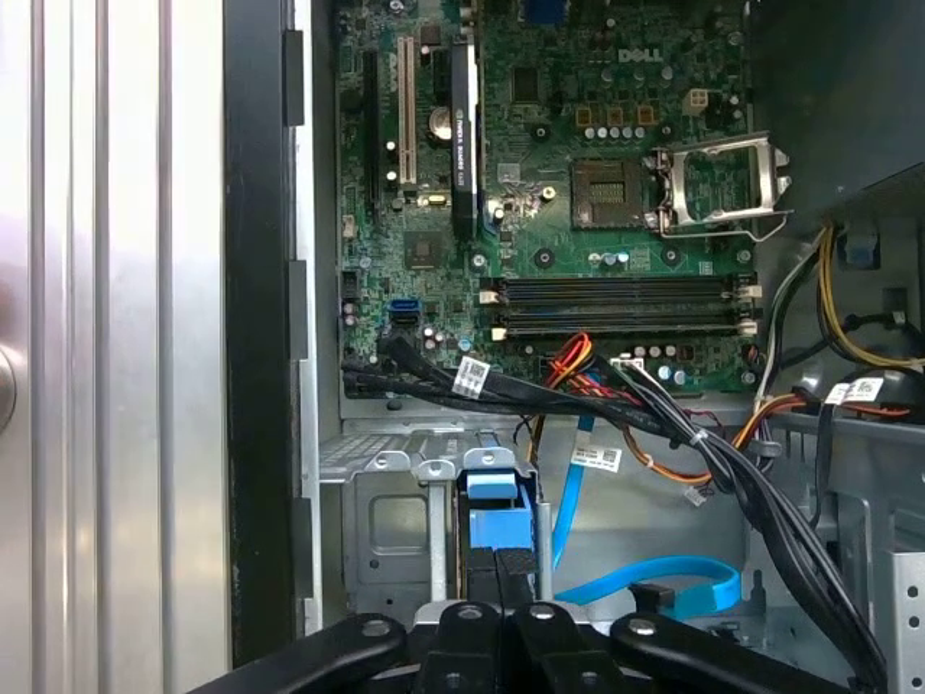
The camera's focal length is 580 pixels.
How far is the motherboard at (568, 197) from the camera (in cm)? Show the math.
Real size: about 24.2 cm
Opposite edges: (340, 197), (753, 197)
Apparent size = 753 - 340 = 413 px
Distance = focal length * real size / apparent size = 580 * 24.2 / 413 = 34.0 cm
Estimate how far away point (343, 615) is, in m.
0.324
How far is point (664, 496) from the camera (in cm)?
35.3
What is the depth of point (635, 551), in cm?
35.2
